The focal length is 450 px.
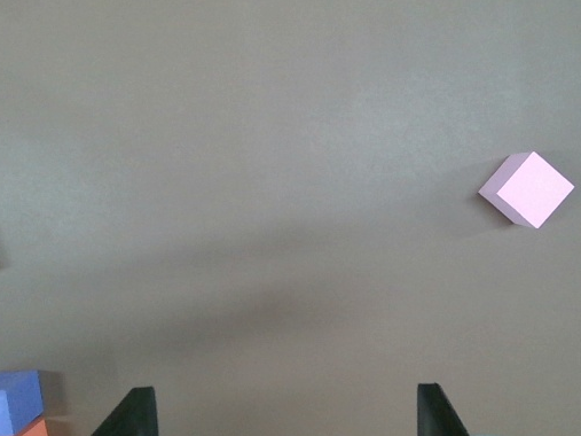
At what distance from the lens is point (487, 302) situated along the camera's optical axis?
53.7 cm

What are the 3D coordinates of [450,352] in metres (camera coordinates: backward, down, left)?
(-0.547, 0.172, -0.204)

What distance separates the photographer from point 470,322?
54.1 centimetres

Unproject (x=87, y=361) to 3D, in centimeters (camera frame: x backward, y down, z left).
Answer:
(-60.4, 19.3, 27.1)

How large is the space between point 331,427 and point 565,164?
442 millimetres

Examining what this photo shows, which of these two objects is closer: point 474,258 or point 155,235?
point 474,258

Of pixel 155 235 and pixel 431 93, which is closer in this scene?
pixel 431 93

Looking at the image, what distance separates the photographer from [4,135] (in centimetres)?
58.9

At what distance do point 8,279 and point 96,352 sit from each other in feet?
0.496

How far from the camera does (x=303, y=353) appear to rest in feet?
1.868

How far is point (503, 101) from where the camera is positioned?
51.4cm

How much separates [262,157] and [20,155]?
0.315 m

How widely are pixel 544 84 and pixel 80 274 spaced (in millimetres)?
625

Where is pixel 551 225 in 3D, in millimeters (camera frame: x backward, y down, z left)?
(-519, 9, -319)

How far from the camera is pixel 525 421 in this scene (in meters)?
0.543

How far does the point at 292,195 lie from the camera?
553 millimetres

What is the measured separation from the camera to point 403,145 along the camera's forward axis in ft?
1.746

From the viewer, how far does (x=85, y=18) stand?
0.564 metres

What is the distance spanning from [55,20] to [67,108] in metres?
0.107

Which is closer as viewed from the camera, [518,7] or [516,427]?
[518,7]

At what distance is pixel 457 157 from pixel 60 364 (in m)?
0.585
